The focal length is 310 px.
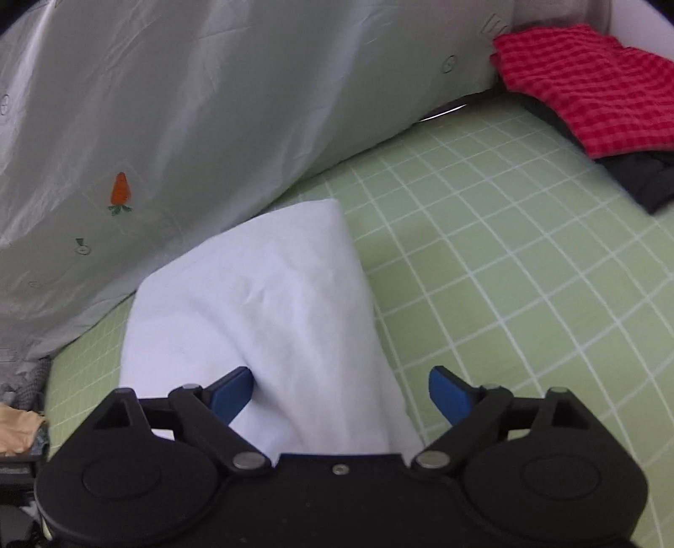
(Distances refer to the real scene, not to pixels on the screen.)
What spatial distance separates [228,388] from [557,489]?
105mm

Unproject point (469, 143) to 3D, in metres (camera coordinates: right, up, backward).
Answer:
(0.147, 0.175, -0.317)

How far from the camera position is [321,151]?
354 mm

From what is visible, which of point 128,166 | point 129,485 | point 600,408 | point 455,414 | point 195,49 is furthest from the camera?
point 128,166

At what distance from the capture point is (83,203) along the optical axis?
286 mm

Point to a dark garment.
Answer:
(649, 177)

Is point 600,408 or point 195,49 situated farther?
point 195,49

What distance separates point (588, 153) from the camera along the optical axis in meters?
0.204

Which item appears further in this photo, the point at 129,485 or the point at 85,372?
the point at 85,372

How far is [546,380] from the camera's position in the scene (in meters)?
0.152

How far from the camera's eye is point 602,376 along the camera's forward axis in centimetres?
13.4

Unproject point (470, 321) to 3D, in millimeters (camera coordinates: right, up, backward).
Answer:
(85, -19, -198)

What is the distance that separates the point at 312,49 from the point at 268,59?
0.153 feet

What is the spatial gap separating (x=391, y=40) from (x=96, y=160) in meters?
0.359

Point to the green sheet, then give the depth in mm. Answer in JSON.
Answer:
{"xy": [527, 274], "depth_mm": 197}

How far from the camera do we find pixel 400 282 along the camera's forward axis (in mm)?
246

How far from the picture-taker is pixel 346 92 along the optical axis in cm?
30.0

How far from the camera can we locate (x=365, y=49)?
26.0 centimetres

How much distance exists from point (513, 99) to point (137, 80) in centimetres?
47.5

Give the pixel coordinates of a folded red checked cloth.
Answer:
(590, 84)
